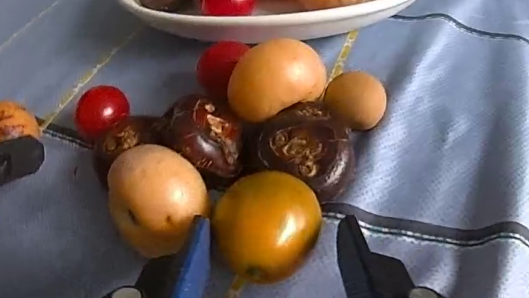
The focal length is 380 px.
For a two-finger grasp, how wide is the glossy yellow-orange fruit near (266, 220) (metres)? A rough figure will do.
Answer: 0.03 metres
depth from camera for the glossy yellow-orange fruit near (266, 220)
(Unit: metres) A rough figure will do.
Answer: 0.11 metres
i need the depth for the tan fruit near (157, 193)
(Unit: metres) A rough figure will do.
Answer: 0.12 metres
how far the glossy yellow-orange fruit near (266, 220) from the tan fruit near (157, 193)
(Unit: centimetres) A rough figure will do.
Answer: 4 centimetres
